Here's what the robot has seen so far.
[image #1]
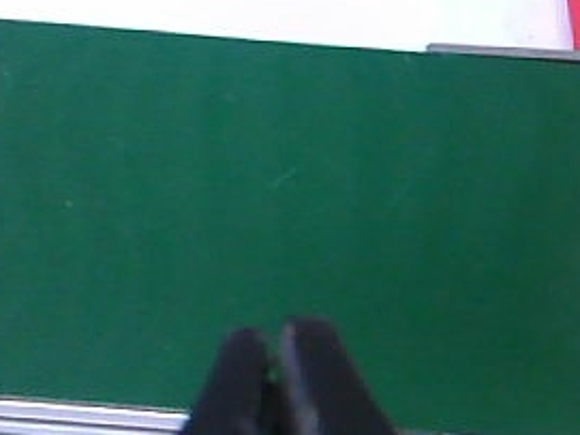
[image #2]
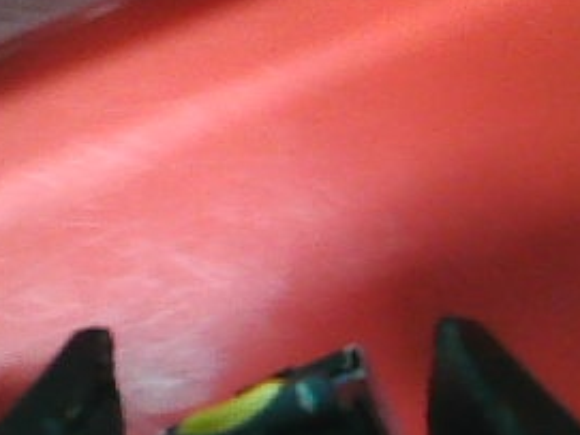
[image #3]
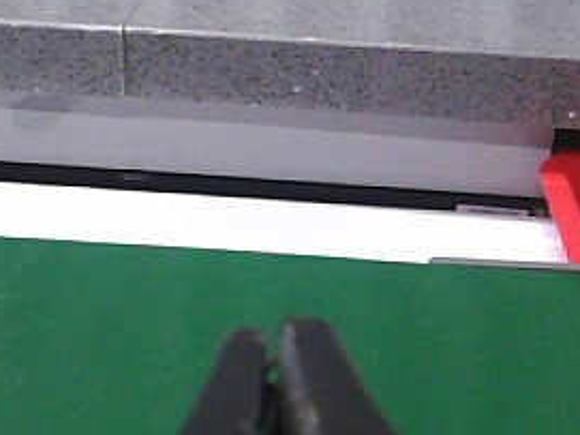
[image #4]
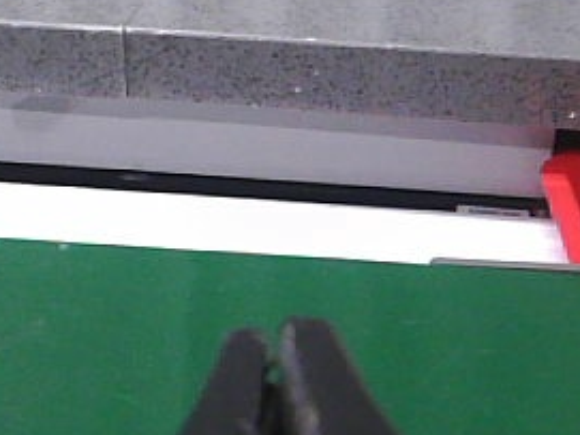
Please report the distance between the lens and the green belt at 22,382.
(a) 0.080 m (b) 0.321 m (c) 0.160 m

b

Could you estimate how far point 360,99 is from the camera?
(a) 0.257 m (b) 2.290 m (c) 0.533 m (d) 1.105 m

c

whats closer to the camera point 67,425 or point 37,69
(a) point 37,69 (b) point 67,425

b

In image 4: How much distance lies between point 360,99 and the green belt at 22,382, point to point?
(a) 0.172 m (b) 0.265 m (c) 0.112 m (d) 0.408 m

b

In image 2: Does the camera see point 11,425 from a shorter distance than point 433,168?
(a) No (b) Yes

b

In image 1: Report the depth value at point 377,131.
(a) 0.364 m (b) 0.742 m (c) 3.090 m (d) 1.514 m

a

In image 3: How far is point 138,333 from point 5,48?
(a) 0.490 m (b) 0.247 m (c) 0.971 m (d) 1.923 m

b

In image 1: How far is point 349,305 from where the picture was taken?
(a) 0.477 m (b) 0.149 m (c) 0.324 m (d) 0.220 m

c

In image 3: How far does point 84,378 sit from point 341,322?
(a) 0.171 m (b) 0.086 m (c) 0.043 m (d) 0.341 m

b

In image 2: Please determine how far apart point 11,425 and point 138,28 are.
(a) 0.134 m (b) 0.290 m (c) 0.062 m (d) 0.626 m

a

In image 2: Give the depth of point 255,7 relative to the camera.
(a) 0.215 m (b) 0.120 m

a

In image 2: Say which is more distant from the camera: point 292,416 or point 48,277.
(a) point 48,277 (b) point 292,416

a

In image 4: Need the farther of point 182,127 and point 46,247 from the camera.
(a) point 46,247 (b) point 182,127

b

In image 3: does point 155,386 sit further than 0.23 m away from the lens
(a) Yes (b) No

a

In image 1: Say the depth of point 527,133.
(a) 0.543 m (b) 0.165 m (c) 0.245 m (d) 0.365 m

d

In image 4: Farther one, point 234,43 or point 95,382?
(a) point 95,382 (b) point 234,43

b

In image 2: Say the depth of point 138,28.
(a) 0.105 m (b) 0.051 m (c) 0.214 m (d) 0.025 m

c

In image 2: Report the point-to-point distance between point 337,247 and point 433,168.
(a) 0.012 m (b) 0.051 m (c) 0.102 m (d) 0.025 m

d

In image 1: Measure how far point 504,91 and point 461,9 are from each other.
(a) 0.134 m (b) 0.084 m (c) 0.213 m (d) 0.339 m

a

